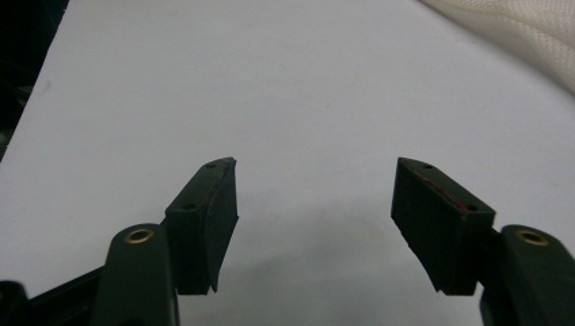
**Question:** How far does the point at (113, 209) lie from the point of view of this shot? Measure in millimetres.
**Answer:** 136

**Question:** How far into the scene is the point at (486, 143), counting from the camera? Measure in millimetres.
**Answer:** 171

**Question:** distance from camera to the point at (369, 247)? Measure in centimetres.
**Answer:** 12.8

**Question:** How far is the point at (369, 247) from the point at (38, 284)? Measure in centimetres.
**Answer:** 13.4

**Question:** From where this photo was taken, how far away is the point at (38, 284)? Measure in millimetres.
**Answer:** 115

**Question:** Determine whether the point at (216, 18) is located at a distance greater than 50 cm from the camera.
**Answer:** no

